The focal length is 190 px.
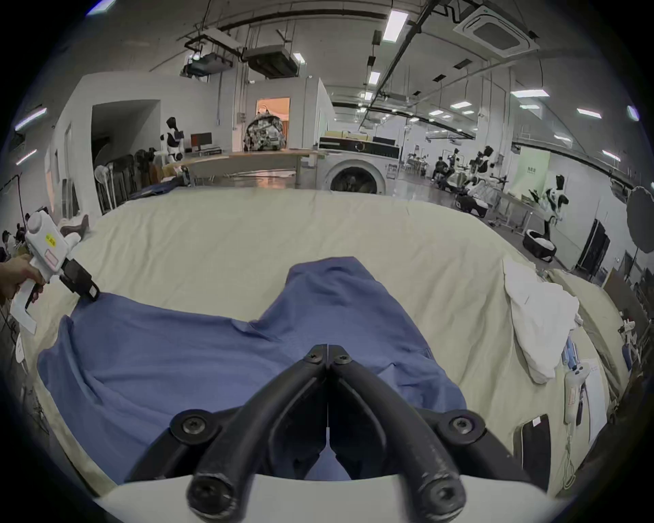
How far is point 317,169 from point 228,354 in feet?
4.438

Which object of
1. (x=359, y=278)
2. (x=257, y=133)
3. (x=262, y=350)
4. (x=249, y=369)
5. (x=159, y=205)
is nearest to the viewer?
(x=249, y=369)

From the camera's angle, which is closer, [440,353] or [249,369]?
[249,369]

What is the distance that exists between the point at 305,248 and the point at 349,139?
113.9cm

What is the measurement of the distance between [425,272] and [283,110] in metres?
6.700

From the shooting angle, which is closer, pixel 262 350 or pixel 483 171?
pixel 262 350

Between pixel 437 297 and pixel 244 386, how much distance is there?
324mm

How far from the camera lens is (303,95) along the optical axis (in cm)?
446.1

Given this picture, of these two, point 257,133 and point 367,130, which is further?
point 367,130

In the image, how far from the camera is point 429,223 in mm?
606

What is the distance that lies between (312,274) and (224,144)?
6399 mm

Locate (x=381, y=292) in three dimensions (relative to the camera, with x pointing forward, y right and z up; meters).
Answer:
(0.284, 0.083, -0.048)

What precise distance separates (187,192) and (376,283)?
3.272 feet

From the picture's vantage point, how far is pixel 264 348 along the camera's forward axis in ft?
0.700

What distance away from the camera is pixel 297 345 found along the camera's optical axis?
8.65 inches

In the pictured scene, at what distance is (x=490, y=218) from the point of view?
335.6cm

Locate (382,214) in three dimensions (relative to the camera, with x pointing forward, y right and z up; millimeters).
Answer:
(620, 185, 158)

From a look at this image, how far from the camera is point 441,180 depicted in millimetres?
5516

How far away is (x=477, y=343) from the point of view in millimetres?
219

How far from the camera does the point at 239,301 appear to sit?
0.272 meters

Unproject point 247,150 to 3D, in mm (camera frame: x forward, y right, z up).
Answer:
(1149, -559, 783)

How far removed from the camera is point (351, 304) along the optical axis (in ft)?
0.904

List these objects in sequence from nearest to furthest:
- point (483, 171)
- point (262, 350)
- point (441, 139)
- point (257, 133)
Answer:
point (262, 350), point (257, 133), point (483, 171), point (441, 139)
